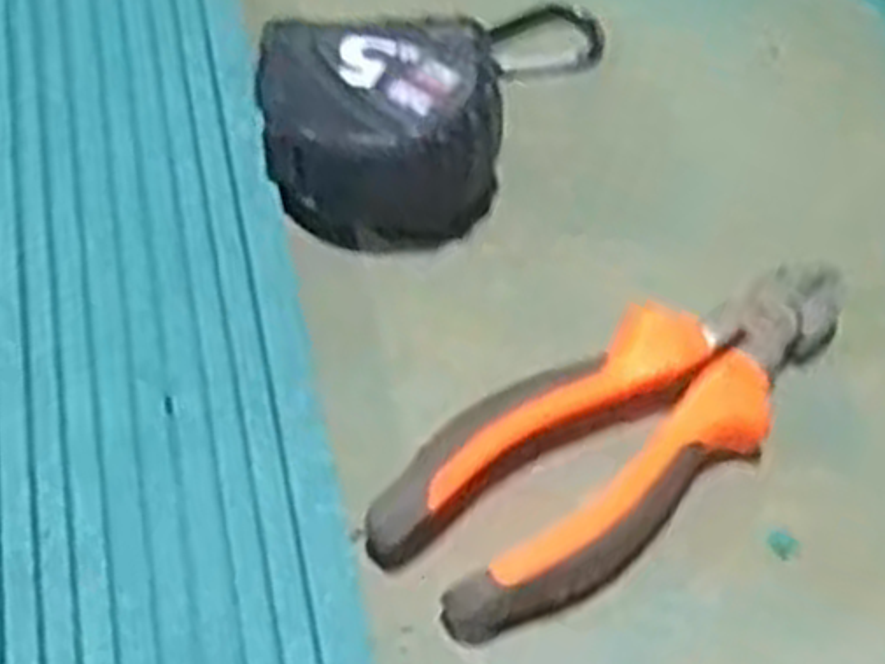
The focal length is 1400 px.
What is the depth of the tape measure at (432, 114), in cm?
44.7
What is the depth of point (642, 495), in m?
0.363
